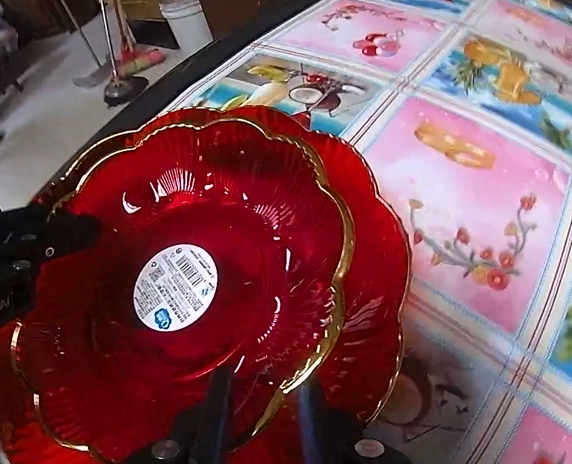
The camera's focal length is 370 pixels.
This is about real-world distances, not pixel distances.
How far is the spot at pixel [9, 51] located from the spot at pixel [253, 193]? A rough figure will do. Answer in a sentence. A straight line from the spot at pixel [9, 51] to the spot at pixel [253, 193] would be 3515 mm long.
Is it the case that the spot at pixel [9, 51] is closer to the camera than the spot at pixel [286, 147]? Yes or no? no
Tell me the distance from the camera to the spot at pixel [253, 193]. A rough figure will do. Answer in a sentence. The photo places the spot at pixel [253, 193] at a depth of 186 mm.
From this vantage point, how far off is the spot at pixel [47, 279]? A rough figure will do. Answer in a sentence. From the lens, the spot at pixel [47, 279] is about 161 mm away.
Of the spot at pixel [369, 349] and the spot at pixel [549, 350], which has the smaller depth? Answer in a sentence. Out of the spot at pixel [369, 349] and the spot at pixel [549, 350], closest to the camera is the spot at pixel [369, 349].
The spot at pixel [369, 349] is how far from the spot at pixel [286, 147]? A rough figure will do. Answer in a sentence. The 3D distance between the spot at pixel [286, 147] and the spot at pixel [369, 349] comes to 99 mm.
